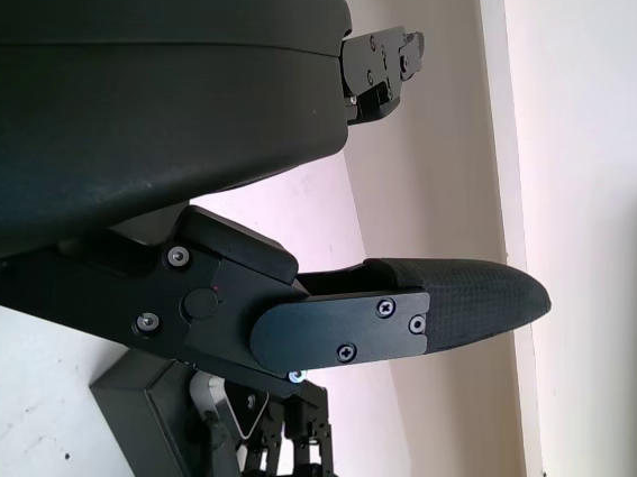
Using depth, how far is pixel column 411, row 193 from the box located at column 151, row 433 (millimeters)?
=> Approximately 357 millimeters
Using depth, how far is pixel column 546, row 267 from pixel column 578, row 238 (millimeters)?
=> Approximately 40 millimeters
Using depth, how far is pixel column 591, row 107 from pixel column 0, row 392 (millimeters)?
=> Approximately 455 millimeters
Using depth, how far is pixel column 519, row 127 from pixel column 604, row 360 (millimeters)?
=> Approximately 263 millimeters
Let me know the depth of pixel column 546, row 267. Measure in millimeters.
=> Approximately 446 millimeters
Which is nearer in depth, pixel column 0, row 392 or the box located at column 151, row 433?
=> Pixel column 0, row 392
